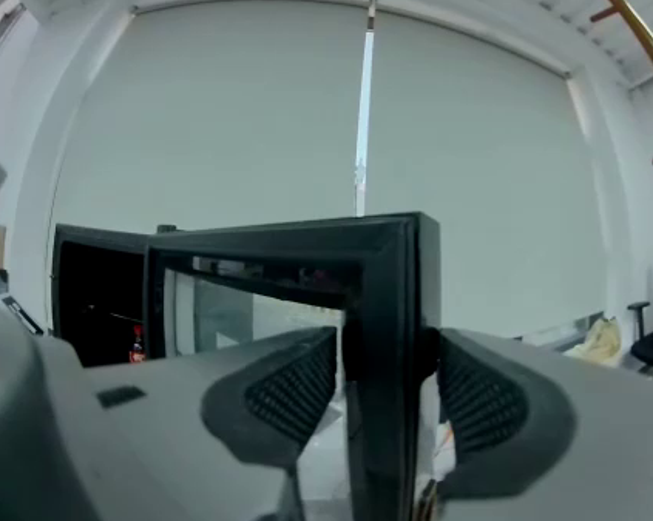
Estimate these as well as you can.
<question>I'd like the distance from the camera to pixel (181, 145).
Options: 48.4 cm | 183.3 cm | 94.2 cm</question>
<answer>94.2 cm</answer>
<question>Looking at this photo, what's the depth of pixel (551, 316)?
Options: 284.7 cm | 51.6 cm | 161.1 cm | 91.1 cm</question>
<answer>91.1 cm</answer>
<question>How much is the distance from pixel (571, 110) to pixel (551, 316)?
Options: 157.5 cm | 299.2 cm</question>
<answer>157.5 cm</answer>
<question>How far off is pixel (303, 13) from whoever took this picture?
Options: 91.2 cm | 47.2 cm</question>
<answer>91.2 cm</answer>
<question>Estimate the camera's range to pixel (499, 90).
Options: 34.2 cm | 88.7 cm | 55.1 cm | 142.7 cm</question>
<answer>88.7 cm</answer>
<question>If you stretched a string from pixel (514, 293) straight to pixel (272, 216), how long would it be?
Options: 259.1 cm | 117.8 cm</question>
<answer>117.8 cm</answer>
